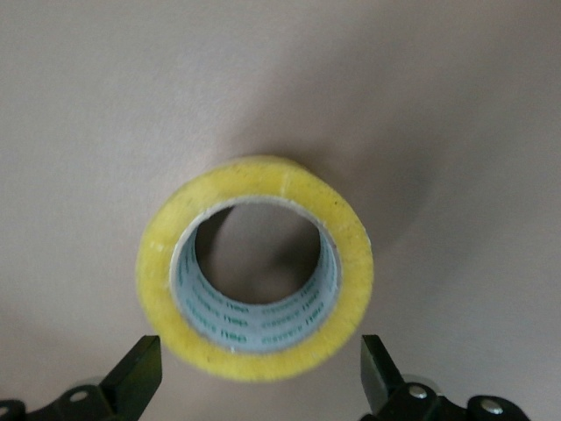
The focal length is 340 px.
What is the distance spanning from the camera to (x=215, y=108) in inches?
7.18

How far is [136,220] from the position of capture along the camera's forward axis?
0.194 meters

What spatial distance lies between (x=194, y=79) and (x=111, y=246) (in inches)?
4.18

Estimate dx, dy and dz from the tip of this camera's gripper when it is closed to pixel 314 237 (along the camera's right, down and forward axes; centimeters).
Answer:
(2.9, -4.9, 3.7)

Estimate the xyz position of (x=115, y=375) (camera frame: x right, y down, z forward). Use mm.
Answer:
(-58, 56, 117)

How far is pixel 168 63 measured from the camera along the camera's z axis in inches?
6.94

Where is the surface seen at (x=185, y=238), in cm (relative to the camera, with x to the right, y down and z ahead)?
(-4.2, 1.0, 14.7)

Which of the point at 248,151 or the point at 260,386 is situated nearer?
the point at 248,151

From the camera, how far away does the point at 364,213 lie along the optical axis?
20.0cm

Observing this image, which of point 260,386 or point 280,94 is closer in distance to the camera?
point 280,94

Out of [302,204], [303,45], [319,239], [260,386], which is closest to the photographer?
[302,204]

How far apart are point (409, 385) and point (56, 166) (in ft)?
0.654

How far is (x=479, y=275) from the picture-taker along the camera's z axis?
21.3 cm

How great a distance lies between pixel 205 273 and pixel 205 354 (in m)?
0.054

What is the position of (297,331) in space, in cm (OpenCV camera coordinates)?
(0.7, 5.9, 17.1)

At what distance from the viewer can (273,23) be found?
6.86 inches

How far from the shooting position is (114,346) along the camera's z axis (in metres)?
0.212

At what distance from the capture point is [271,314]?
0.642 feet

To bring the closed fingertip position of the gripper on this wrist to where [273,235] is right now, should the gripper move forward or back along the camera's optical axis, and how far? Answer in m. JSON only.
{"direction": "forward", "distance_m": 0.036}

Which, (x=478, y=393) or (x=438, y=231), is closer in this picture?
(x=438, y=231)

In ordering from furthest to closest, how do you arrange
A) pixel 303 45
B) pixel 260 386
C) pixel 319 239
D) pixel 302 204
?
1. pixel 260 386
2. pixel 319 239
3. pixel 303 45
4. pixel 302 204

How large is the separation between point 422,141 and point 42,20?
0.683 feet

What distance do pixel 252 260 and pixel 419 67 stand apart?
0.143m

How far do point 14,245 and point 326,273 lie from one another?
0.587 feet

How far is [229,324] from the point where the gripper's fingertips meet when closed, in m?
0.025

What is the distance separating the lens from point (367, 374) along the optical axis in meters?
0.136

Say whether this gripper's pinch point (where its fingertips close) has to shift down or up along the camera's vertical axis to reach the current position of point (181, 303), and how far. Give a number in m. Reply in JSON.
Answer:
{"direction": "up", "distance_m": 0.021}
